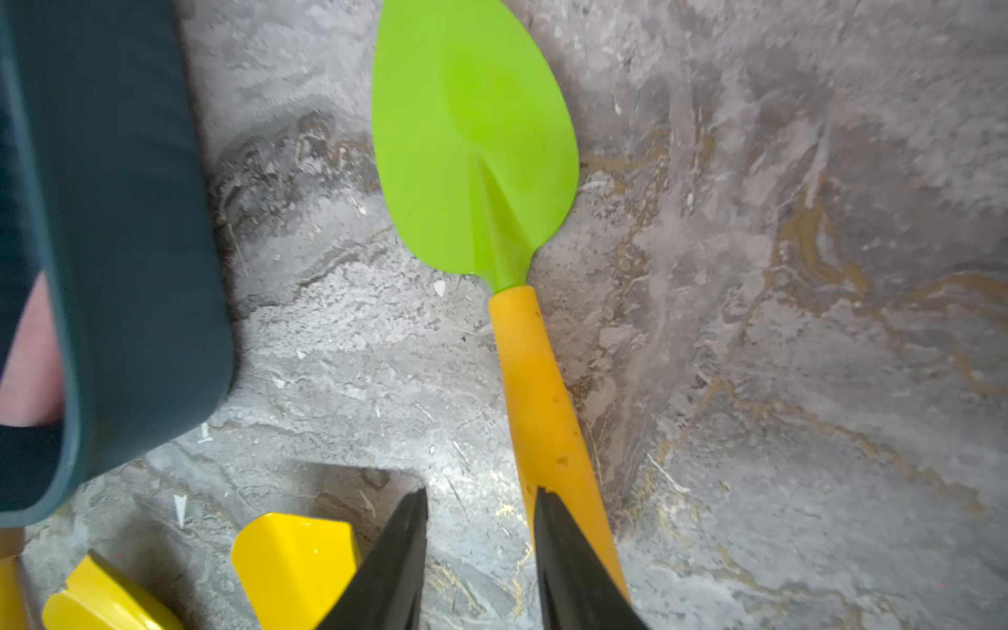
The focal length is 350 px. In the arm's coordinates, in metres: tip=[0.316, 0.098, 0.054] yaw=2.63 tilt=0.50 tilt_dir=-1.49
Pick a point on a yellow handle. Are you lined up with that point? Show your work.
Yellow handle: at (551, 453)
Spot straight below the gripper: (506, 469)
Error right in the image ≈ 0.015 m
Error up in the image ≈ 0.010 m
Image right, in the arm's axes = (cos(yaw), sin(yaw)) = (cos(2.63), sin(2.63)) = (-0.872, 0.490)
Image up, in the arm's axes = (-sin(yaw), cos(yaw)) = (-0.490, -0.872)
Move = error right * image right + error up * image up = 0.015 * (-0.872, 0.490) + 0.010 * (-0.490, -0.872) = (-0.018, -0.001) m
New position = tip + move = (0.316, 0.098) + (-0.018, -0.001) = (0.298, 0.097) m
Distance to move = sqrt((-0.018)^2 + (-0.001)^2) = 0.018 m
Lined up (within 0.02 m)? 0.018 < 0.02, so yes
